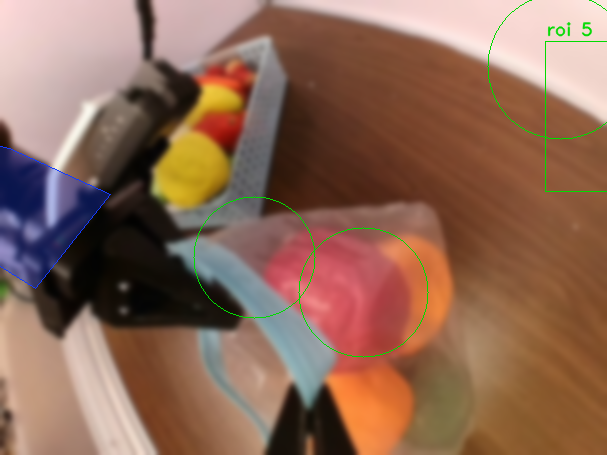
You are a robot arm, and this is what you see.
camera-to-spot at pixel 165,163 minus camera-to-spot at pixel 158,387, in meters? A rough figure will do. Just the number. -0.07
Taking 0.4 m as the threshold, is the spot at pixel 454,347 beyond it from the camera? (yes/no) no
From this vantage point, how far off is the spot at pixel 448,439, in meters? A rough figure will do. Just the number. 0.22
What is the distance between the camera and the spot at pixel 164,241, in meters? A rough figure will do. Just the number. 0.15
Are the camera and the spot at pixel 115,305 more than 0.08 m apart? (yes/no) yes
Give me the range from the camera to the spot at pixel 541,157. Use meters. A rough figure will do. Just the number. 0.29
